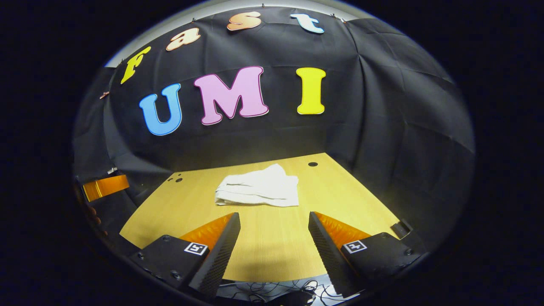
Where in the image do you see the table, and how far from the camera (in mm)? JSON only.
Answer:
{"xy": [340, 199], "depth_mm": 463}

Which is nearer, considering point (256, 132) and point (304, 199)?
point (304, 199)

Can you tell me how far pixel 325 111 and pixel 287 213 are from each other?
652 mm

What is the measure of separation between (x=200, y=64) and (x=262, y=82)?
0.364 m

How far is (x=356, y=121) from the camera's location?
74.2cm

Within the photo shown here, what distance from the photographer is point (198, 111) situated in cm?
62.9

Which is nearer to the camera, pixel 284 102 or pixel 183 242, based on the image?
pixel 183 242

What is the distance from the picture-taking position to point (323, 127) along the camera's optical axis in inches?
30.74

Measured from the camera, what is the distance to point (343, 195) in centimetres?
48.6

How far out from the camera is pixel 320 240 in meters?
0.096

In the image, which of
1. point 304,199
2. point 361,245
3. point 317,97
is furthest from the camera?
point 317,97

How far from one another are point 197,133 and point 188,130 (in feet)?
0.212

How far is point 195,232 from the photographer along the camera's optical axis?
3.52 inches

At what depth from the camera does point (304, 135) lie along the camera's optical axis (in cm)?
79.7

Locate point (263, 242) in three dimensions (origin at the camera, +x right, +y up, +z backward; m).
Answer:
(-0.027, -0.291, -0.328)

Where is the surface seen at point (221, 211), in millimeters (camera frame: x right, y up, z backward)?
(-205, -248, -477)

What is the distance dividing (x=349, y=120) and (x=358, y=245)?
2.887ft

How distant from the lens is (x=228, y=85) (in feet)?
1.905
